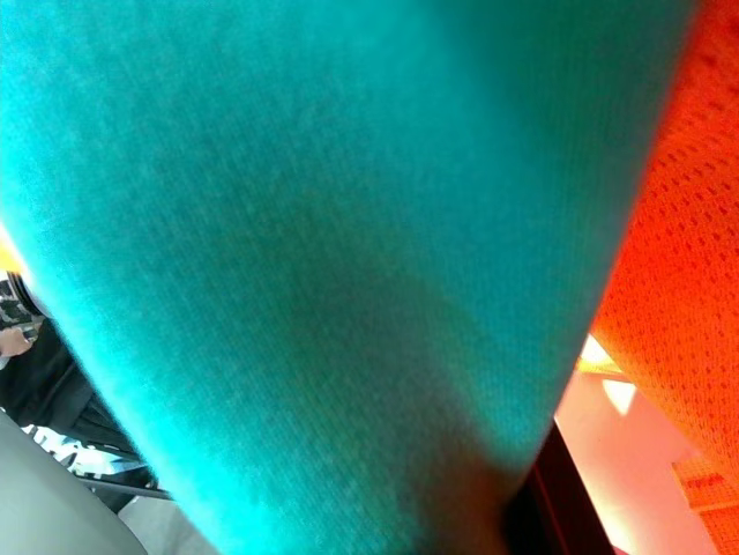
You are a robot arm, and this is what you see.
Does the camera see point [677, 145] from a shorter distance than point [584, 510]? True or false?
False
Estimate the camera's range to point [692, 115]. I need it in centimeters. Digits only.
7.3
Depth estimate for point [154, 467], please. I need it in centimeters. Digits only.
6.0
What is the depth value of point [304, 126]? I need it in centimeters. Digits only.
4.8
